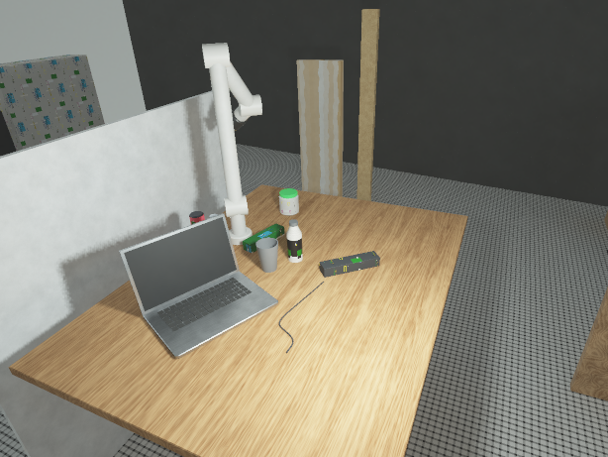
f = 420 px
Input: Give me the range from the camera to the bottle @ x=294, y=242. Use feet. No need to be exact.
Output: roughly 5 ft
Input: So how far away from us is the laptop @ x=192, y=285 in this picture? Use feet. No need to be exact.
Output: roughly 4 ft
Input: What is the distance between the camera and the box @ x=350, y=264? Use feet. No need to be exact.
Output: roughly 5 ft
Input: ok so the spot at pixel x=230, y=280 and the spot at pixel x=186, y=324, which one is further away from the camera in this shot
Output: the spot at pixel x=230, y=280
